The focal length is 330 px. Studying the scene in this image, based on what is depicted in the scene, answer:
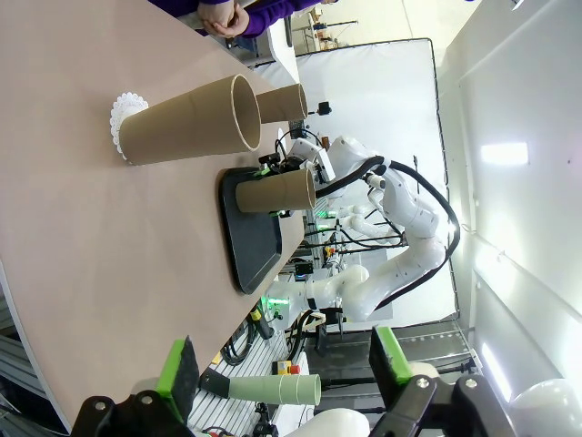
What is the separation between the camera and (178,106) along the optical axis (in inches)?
12.69

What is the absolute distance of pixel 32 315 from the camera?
217 millimetres

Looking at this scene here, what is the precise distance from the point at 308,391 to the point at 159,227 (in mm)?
599

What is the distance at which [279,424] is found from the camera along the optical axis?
3.410ft

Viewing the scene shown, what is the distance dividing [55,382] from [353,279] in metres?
0.984

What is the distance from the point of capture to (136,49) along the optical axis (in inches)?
15.25

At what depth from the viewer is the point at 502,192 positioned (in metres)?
3.067

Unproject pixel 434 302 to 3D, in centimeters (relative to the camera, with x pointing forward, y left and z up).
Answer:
(398.2, -197.1, -101.2)

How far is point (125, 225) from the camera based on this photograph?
36.0cm

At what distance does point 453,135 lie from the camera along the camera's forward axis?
3816 mm

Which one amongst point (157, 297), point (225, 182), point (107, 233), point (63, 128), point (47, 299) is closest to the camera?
point (47, 299)

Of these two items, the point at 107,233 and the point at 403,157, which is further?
the point at 403,157

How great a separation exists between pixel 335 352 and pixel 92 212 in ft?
13.420

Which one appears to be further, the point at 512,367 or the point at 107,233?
the point at 512,367

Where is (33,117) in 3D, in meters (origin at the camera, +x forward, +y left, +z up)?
(0.228, 0.231, 0.099)

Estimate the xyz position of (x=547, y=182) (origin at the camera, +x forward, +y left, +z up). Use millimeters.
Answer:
(2201, -2277, 376)

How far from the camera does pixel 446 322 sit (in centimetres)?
388.8

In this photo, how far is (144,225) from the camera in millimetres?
398

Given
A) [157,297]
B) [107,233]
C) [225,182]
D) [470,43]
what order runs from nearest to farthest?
[107,233] → [157,297] → [225,182] → [470,43]

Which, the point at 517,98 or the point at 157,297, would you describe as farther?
the point at 517,98

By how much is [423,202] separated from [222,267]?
509 millimetres

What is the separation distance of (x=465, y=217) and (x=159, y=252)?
14.590 ft

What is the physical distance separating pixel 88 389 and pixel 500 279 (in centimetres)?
388.7
